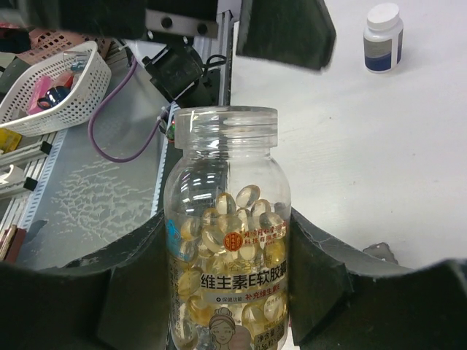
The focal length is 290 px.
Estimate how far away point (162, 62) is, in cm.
43.3
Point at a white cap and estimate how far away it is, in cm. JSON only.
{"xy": [383, 16], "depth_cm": 37.4}
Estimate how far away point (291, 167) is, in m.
0.427
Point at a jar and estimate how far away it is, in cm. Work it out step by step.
Pixel: (383, 33)
Opposite edges: (364, 37), (402, 37)
Span in the image = 402 − 364 = 38 px
Physical span ≈ 5.0 cm
Distance from the camera = focal length × physical span / span in the image = 290 × 5.0 / 38 = 38.2 cm
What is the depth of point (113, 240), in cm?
50.1
